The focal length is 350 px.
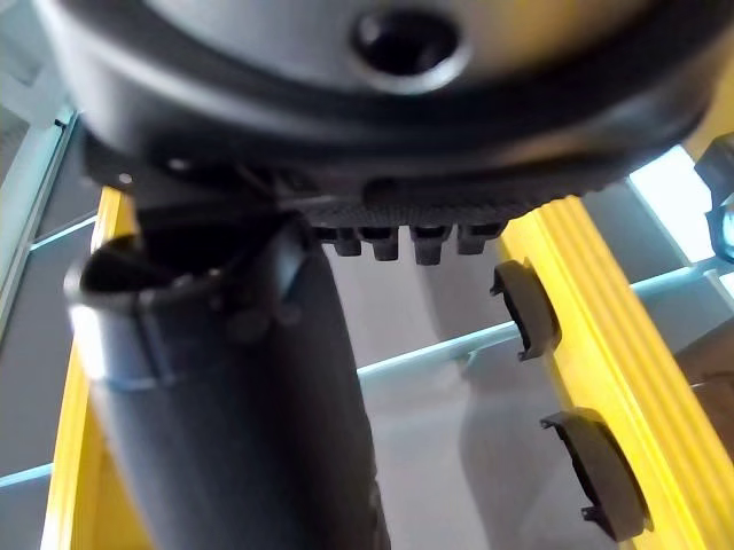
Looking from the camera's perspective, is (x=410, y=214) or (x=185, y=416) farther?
(x=410, y=214)

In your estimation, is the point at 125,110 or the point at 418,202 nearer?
the point at 125,110

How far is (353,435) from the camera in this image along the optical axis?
2.57 inches

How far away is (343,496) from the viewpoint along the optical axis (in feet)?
0.203

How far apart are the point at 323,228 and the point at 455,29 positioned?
60mm

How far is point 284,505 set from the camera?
5.4 cm

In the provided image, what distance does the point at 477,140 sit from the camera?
0.180 feet

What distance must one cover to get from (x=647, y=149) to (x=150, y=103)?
0.078 m

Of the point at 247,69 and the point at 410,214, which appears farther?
the point at 410,214

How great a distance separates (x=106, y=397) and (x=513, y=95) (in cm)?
7.0

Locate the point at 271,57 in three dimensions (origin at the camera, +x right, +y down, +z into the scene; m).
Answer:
(-0.016, -0.034, 0.053)

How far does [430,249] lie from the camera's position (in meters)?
0.134

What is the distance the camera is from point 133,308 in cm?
4.1

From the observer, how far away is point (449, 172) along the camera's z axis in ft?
0.199

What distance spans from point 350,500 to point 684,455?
16.4 cm

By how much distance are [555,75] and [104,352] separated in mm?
68

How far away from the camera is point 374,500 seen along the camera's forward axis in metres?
0.074

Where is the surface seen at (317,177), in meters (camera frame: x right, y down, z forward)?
(-0.009, -0.016, 0.053)

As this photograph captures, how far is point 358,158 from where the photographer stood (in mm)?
58

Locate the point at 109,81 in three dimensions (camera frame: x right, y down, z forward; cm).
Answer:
(-3.2, -2.4, 4.2)
